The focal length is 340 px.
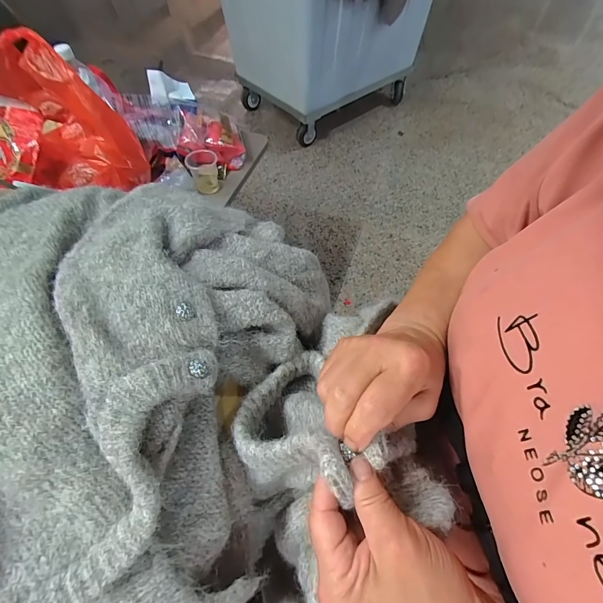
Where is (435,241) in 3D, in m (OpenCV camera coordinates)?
(0.549, -0.247, 1.388)

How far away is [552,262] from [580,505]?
4.97 inches

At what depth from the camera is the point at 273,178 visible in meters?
1.59

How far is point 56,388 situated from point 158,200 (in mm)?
232

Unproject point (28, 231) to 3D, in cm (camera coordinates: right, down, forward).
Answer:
(-29.5, -7.6, 36.6)

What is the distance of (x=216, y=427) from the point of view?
29.1 cm

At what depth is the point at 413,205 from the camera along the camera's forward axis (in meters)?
1.50

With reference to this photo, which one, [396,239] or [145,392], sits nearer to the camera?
[145,392]

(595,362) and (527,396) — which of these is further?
(527,396)

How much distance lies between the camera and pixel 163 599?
0.23 metres

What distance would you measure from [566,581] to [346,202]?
148.9 cm

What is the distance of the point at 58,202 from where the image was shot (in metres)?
0.40

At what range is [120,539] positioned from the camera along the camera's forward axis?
232 mm

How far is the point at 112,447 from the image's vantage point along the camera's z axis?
0.766ft

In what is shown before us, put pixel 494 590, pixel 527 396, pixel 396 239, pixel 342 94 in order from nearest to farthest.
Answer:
pixel 527 396
pixel 494 590
pixel 396 239
pixel 342 94

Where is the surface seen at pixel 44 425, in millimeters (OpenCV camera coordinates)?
(-184, 89, 242)

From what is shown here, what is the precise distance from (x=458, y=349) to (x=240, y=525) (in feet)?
0.81

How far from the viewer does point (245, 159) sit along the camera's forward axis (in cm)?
81.9

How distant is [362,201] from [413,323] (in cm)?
134.3

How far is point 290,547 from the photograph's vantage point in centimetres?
32.5

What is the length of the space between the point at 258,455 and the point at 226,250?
20.6 centimetres

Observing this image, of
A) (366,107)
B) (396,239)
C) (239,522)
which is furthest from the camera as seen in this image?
(366,107)

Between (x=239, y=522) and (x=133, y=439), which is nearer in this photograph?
(x=133, y=439)
